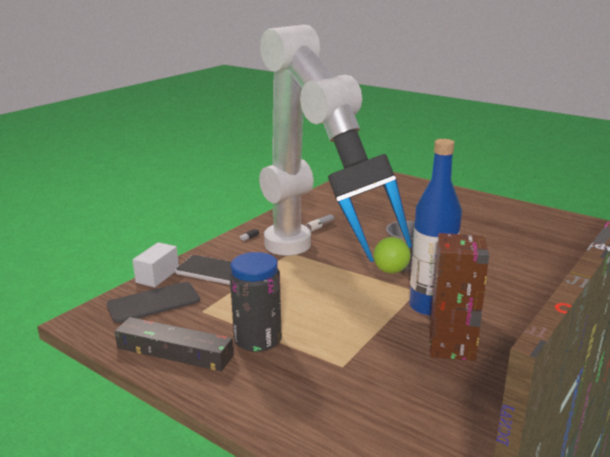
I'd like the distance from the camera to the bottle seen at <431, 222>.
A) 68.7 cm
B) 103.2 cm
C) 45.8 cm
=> B) 103.2 cm
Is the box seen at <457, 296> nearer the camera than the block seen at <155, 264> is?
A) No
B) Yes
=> B) Yes
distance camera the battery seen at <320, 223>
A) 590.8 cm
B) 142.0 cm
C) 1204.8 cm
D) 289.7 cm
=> B) 142.0 cm
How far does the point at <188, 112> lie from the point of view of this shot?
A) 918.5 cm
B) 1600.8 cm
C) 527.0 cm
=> C) 527.0 cm
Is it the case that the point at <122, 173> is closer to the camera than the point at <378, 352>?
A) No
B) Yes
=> A) No
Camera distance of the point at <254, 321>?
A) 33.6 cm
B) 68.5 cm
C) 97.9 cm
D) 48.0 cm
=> C) 97.9 cm
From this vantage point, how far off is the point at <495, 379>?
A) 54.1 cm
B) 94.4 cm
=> B) 94.4 cm
